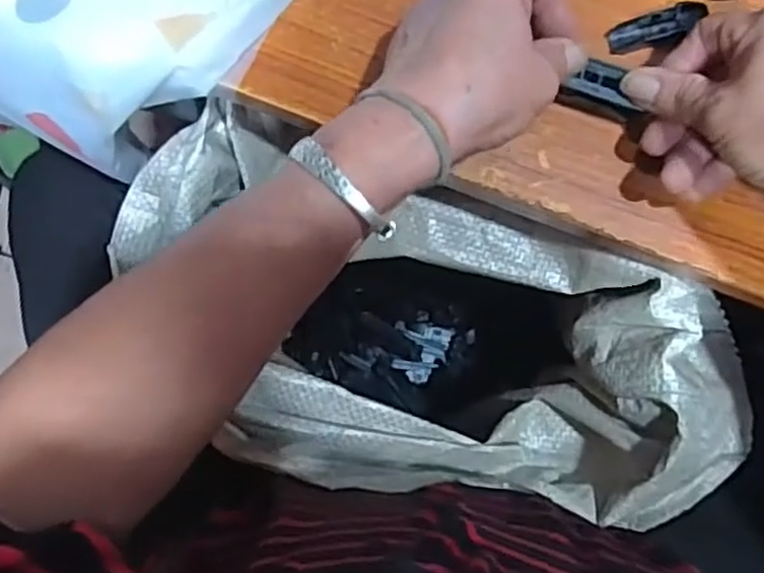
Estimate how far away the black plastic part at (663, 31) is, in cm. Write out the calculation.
Edges: (607, 46), (709, 13)
Actual size ≈ 5.8 cm
Size in pixels = √((709 − 607)² + (46 − 13)²) = 107 px
Focal length ≈ 710 px
Distance = focal length × actual size ÷ size in pixels = 710 × 5.8 ÷ 107 = 38.5 cm
